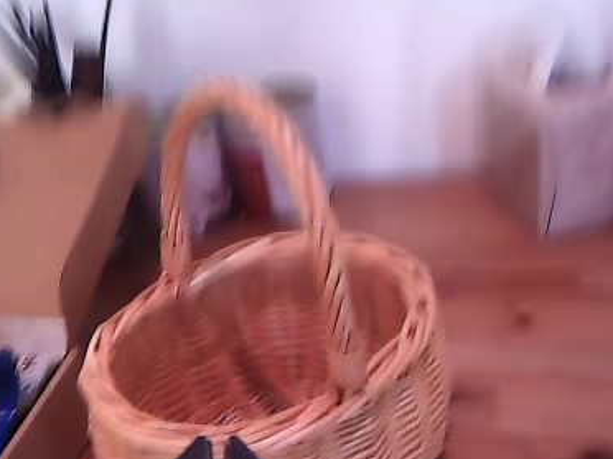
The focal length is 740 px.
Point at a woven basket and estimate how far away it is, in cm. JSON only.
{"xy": [299, 341], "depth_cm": 53.9}
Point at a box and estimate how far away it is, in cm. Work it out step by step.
Position in the image: (569, 147)
Edges: (569, 232), (574, 84)
Size in pixels = √((574 − 569)² + (232 − 84)²) = 148 px
Real size ≈ 12.0 cm
Depth = focal length × real size ÷ size in pixels = 740 × 12.0 ÷ 148 = 60.0 cm
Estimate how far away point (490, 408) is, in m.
0.495
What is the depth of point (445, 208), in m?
0.718
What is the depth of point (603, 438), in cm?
45.4
